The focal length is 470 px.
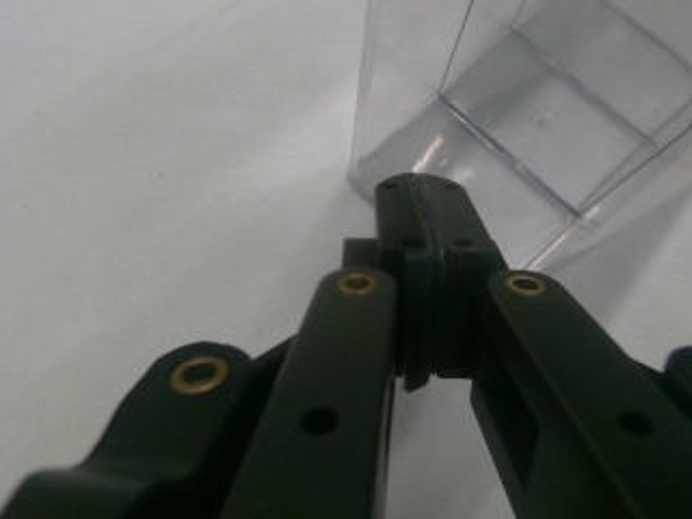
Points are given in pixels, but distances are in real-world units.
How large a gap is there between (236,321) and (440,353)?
0.056 m

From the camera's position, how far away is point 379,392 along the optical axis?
0.189ft

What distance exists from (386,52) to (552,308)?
0.360ft

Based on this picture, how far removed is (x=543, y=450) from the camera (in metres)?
0.059

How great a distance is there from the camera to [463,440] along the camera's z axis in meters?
0.112

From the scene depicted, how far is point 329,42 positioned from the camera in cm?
15.1

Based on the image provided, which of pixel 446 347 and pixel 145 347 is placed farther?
pixel 145 347

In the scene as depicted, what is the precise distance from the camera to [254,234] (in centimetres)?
12.8

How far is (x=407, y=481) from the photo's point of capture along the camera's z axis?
10.8 centimetres

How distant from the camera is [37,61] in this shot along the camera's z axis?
0.466 feet

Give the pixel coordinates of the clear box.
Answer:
(574,120)

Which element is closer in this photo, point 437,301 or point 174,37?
point 437,301

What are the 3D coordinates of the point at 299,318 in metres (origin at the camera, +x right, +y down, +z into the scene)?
(-0.012, 0.015, 0.121)

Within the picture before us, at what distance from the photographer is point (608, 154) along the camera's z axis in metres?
0.141

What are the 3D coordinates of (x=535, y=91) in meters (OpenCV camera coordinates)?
(0.061, -0.054, 0.147)

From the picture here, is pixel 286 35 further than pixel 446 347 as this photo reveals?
Yes

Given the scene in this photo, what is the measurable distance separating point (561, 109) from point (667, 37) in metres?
0.058

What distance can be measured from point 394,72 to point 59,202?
4.02 inches
